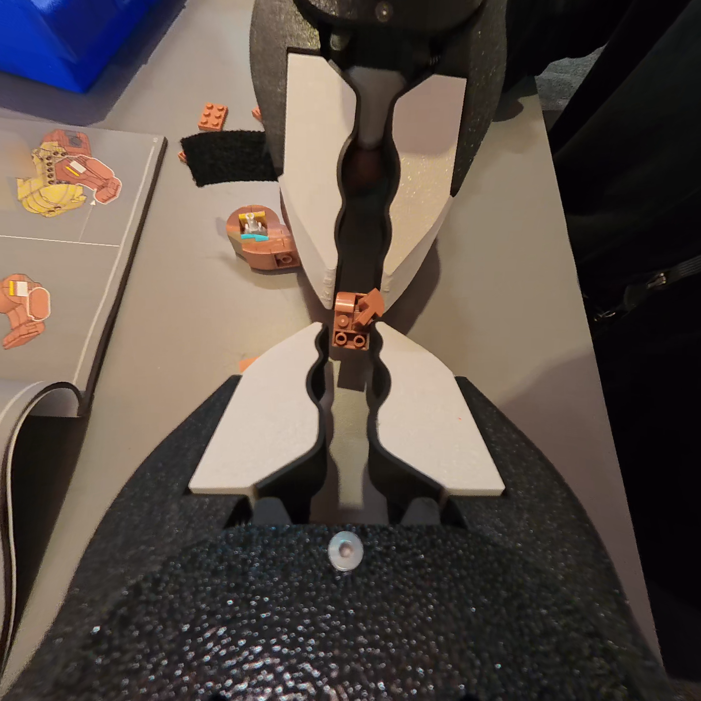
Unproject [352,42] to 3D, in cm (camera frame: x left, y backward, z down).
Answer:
(-0.1, -11.0, -11.5)

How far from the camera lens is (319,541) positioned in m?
0.05

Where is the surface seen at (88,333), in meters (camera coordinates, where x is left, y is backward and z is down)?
(0.145, -0.163, -0.009)

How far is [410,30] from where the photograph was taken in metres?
0.10

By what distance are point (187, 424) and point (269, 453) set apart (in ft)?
0.08

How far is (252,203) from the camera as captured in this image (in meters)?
0.20

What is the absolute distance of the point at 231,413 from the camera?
80 millimetres

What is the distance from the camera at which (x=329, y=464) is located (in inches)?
6.28

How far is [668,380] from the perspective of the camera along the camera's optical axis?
0.16m

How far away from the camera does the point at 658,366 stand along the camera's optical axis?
16.5cm

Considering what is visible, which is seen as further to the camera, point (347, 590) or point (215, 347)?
point (215, 347)

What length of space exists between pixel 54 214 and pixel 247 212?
121 mm

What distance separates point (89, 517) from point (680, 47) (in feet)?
1.29

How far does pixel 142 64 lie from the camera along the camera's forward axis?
0.764 feet

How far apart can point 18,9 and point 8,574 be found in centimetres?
29.5

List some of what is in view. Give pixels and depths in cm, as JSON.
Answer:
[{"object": "brown studded plate", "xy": [213, 117], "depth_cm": 22.0}, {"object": "small brown brick assembly", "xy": [347, 326], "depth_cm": 12.8}, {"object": "grey table", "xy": [474, 303], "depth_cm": 19.7}, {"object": "larger rounded brown build", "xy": [261, 242], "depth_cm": 17.6}, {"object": "open instruction booklet", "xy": [57, 227], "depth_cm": 18.2}, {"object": "blue bin", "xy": [49, 41], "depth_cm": 18.1}]

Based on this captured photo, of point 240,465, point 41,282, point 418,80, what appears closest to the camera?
point 240,465

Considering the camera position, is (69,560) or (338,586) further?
(69,560)
